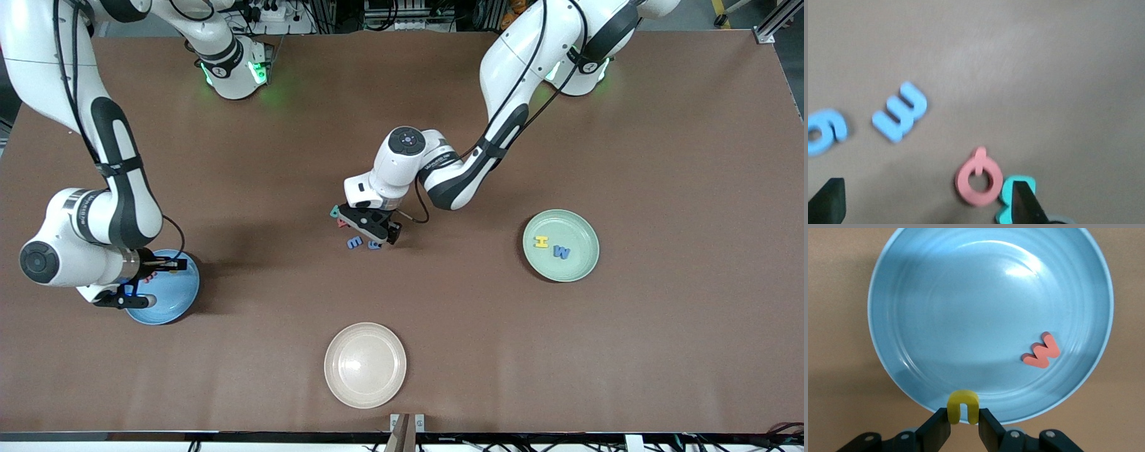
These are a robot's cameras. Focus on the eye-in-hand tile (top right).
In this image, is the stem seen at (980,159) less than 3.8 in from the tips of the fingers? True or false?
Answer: true
